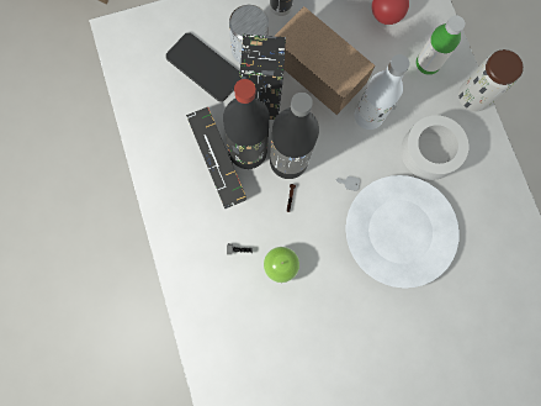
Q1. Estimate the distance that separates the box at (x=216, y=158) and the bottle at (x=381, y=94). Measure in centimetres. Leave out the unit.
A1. 32.2

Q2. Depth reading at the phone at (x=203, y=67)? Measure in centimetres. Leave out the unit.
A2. 106.0

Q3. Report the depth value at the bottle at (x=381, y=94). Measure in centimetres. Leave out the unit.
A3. 90.2

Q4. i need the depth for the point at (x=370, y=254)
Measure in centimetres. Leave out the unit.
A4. 99.5

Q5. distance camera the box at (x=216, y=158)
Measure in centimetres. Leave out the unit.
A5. 99.3

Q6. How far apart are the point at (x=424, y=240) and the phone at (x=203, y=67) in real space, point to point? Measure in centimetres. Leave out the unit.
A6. 55.1

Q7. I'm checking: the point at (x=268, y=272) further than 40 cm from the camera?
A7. yes

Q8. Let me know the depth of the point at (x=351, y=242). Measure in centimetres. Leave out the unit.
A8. 99.3

